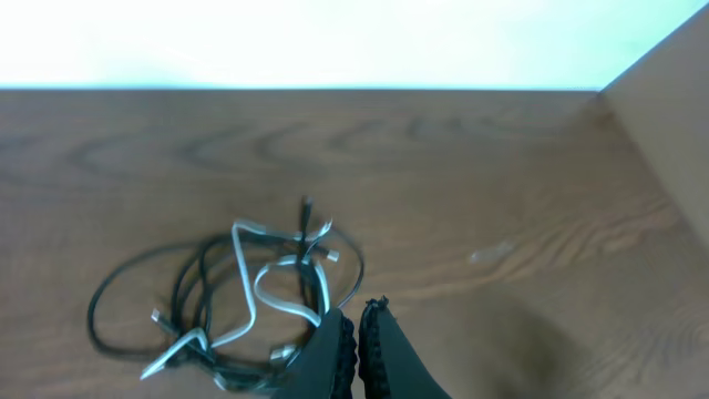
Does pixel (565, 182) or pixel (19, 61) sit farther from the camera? pixel (565, 182)
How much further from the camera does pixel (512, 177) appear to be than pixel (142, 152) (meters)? 0.186
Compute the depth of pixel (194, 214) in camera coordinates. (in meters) 0.410
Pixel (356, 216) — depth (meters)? 0.477
